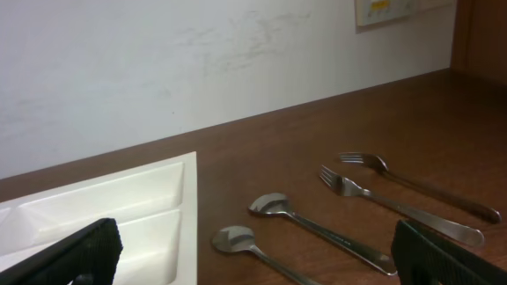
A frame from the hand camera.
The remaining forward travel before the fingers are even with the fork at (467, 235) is 0.14 m.
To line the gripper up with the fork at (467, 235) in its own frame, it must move 0.14 m down.
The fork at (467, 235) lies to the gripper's right.
